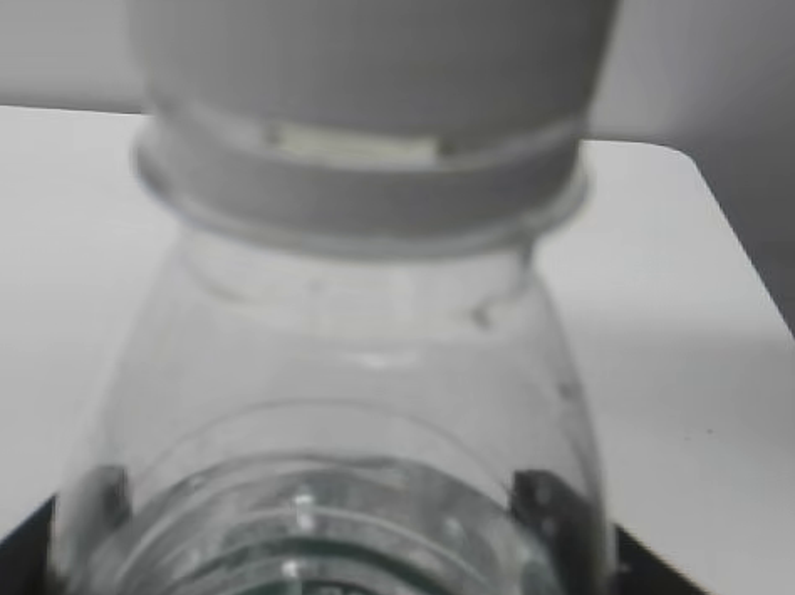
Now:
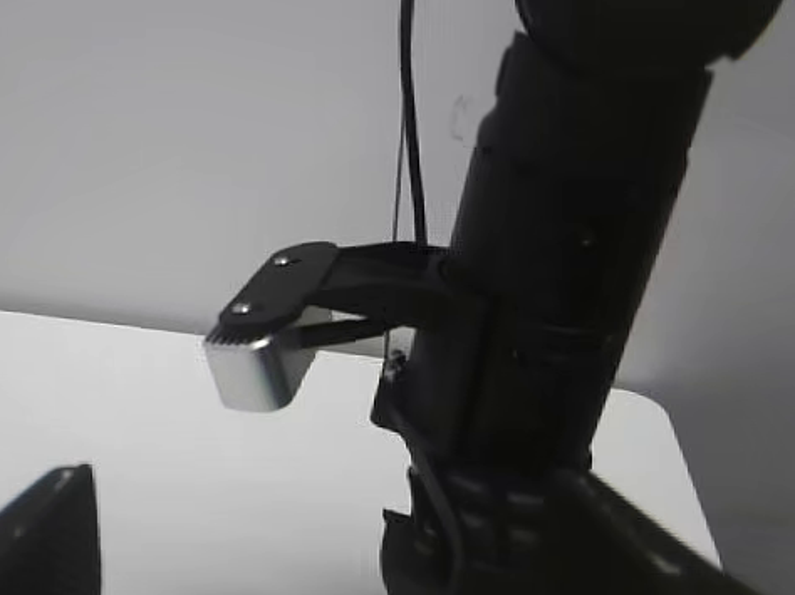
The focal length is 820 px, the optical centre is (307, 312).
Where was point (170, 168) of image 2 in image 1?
out of view
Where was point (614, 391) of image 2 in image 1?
[637, 146]
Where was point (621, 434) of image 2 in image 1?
[646, 181]
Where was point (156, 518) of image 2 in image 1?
[131, 263]
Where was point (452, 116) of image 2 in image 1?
out of view
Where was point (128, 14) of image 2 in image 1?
out of view
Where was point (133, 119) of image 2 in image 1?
out of view
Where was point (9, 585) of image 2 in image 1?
on the gripper
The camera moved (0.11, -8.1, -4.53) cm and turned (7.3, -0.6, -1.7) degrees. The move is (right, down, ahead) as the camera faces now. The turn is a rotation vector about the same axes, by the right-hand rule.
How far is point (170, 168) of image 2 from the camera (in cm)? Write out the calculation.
Match in image 1: out of view, so can't triangulate
Estimated depth ≈ 57.8 cm
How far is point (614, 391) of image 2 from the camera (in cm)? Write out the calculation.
Match in image 1: (637, 146)
Lens distortion: small
Corrected for the turn = (637, 146) rotated by (-7.3, 0.6, 1.7) degrees = (645, 262)
Shift in y = 262 - 391 = -129 px
Pixels from centre = 262 - 312 = -50 px
Depth = (focal length * move down - pixels from centre * move ahead) / shift = (820 * (-8.1) - (-50) * (-4.53)) / (-129) = (-6642 - 226.5) / (-129) = -6868.5 / (-129) = 53.2 cm
